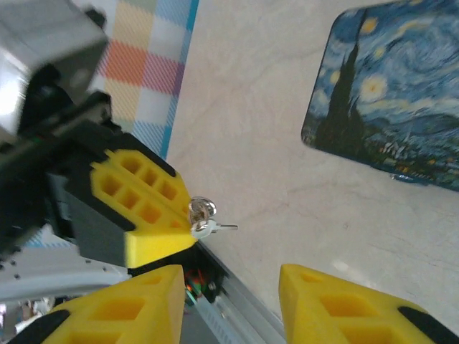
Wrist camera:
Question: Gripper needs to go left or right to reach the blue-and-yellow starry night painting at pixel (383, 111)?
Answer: right

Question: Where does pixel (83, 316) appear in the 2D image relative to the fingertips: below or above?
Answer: below

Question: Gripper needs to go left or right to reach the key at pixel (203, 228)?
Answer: left

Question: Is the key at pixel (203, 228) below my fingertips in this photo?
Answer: no

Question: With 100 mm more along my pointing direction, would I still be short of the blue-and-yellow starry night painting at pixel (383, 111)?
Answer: yes

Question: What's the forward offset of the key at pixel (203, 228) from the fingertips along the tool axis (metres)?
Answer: 0.050 m

